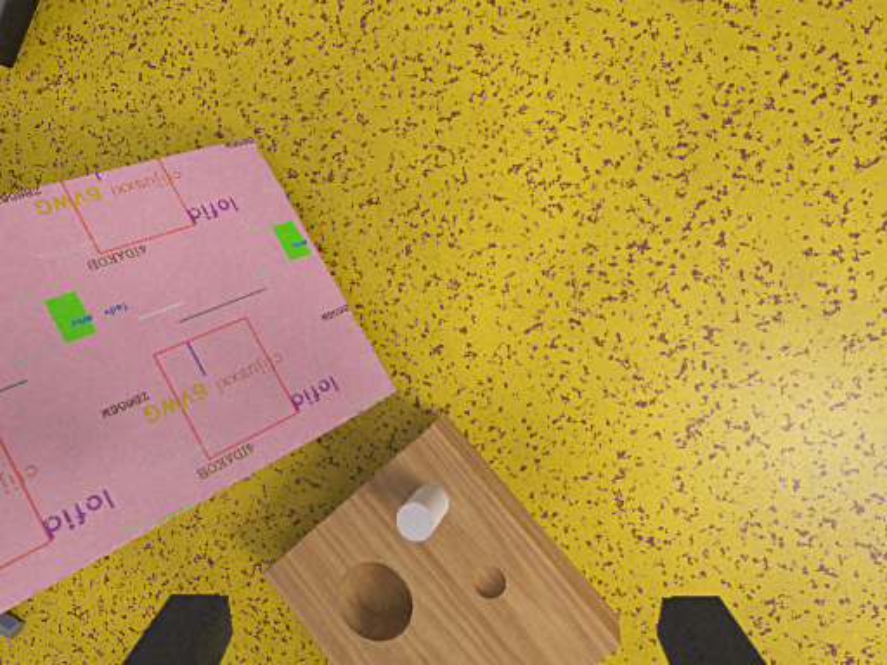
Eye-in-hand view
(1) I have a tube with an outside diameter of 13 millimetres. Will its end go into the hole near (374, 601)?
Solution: Yes
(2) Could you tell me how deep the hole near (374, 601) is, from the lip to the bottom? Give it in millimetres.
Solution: Around 15 millimetres
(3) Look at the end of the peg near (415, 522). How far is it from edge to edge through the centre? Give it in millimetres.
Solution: Around 12 millimetres
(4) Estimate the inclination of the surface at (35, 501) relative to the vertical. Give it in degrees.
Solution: Around 45 deg
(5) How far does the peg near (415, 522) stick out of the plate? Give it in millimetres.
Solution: Around 18 millimetres
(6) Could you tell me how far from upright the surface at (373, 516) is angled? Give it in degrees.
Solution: Around 90 deg
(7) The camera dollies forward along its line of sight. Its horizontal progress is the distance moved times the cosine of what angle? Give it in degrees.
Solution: Around 75 deg
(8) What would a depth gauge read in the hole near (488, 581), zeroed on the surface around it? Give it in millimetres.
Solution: Around 4 millimetres
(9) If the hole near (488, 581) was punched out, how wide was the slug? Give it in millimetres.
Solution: Around 12 millimetres
